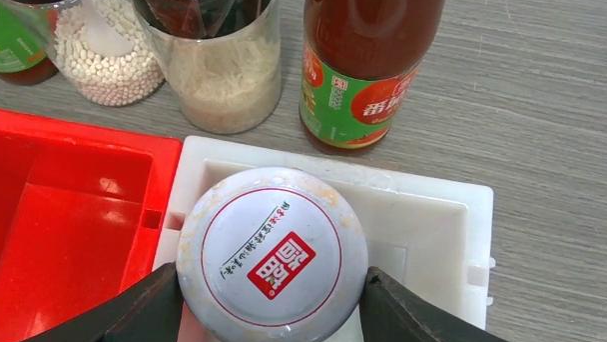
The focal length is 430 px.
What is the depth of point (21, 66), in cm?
24.8
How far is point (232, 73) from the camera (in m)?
0.200
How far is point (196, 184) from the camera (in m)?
0.164
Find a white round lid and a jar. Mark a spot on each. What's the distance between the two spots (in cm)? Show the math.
White round lid: at (272, 248), depth ≈ 13.6 cm
Jar: at (222, 68), depth ≈ 19.3 cm
Difference in the image plane ≈ 8.1 cm
Depth difference = 19.3 - 13.6 = 5.7 cm
Total distance = sqrt(difference in the image plane^2 + depth difference^2) = sqrt(8.1^2 + 5.7^2) = 9.9 cm
